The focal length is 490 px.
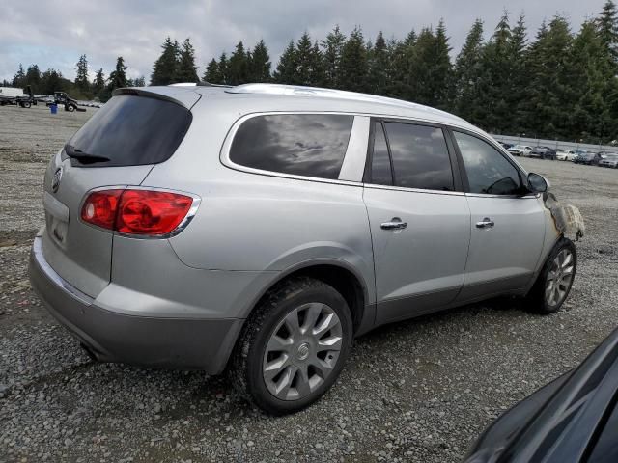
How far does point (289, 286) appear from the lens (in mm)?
2514

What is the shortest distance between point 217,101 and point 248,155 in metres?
0.34

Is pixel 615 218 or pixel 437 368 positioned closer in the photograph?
pixel 437 368

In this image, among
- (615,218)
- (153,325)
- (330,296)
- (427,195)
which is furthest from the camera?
(615,218)

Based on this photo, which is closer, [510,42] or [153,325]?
[153,325]

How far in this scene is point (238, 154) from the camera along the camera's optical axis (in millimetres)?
2414

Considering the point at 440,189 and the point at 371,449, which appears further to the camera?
the point at 440,189

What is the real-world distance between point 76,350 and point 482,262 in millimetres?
2829

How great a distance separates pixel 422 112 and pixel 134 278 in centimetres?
224

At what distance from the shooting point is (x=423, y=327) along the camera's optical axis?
3.94 metres

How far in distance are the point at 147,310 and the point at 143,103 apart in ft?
3.86

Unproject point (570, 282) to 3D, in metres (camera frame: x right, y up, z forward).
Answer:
(2.43, -0.47, 4.55)

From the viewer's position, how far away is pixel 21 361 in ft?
9.80

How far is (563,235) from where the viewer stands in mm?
4371

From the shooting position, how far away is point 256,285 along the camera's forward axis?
2346mm

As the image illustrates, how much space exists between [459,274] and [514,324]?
1174 mm

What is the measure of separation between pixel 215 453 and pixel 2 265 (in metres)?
3.40

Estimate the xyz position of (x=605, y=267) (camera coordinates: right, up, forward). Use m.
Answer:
(3.81, -0.46, 6.29)

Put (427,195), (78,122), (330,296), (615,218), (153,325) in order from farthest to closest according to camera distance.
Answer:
(78,122)
(615,218)
(427,195)
(330,296)
(153,325)

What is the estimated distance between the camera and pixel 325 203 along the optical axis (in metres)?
2.58

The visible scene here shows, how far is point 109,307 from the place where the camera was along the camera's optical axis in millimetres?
2156

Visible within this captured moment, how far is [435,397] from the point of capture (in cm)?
297

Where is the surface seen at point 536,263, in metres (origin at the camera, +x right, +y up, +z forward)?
(1.89, -0.27, 4.08)
